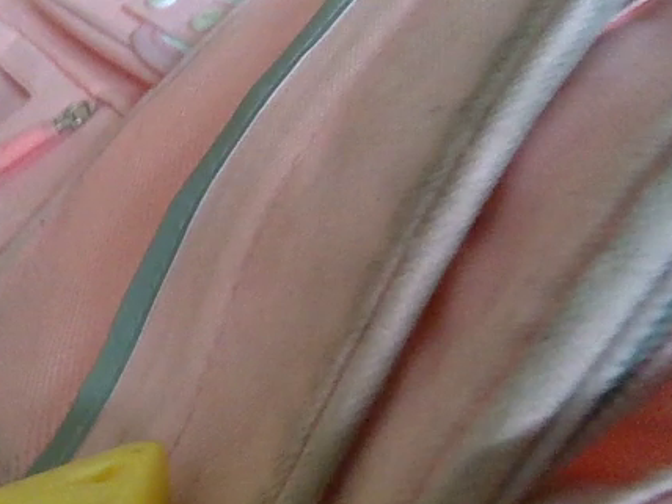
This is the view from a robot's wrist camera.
To get the pink backpack @ <429, 248> over to the grey-green strip @ <98, 388>, would it have to go right or left in the image?
left
which way does the grey-green strip @ <98, 388> move in the image to get to the pink backpack @ <429, 248>, up or down?
up
